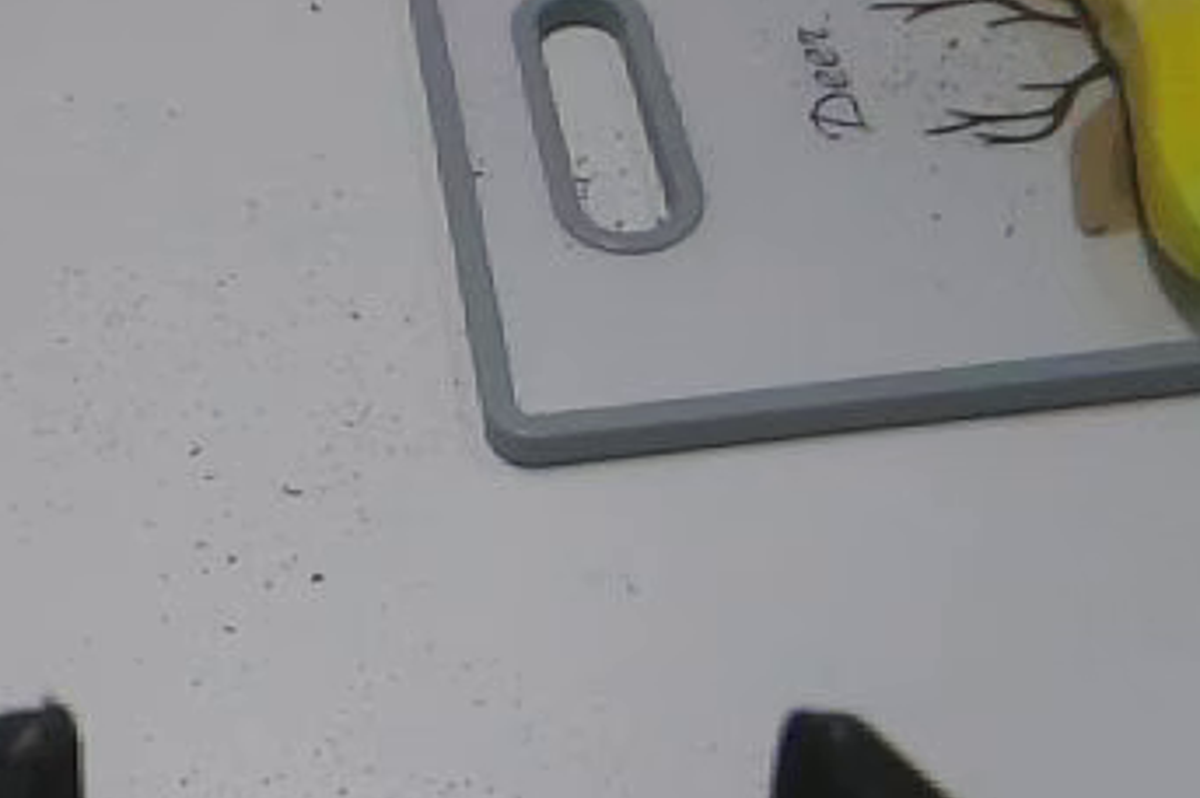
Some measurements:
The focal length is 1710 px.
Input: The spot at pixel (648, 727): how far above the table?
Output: around 0.0cm
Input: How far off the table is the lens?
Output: around 33.5cm
